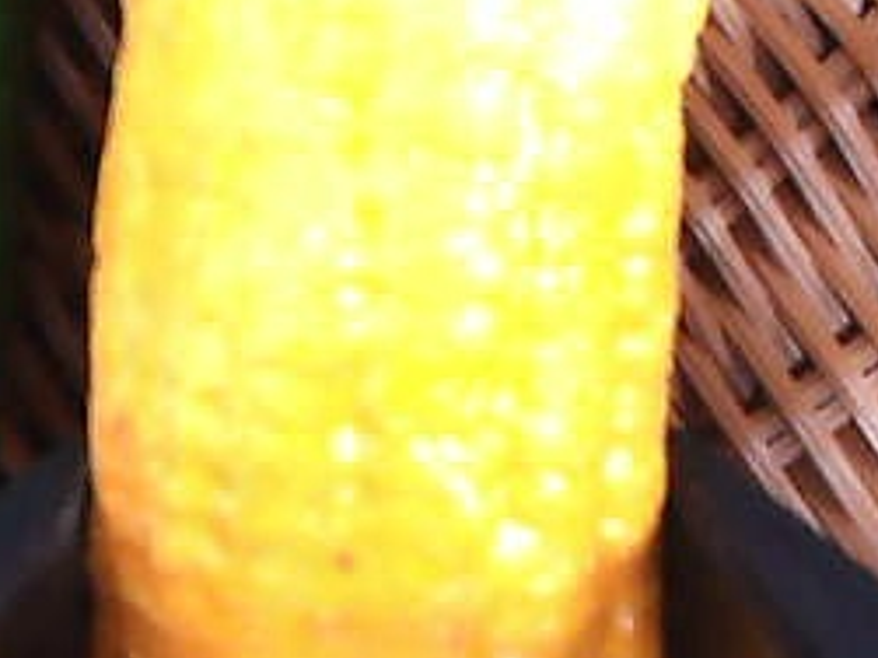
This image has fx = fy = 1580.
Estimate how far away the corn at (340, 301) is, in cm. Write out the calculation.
Real span ≈ 4.0 cm
Edges: (94, 286), (677, 323)
Span in the image = √((677 − 94)² + (323 − 286)²) = 584 px
Depth = focal length × real span / span in the image = 1580 × 4.0 / 584 = 10.8 cm
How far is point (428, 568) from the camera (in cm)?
10.1
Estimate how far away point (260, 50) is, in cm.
10.3
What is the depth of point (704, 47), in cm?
15.2
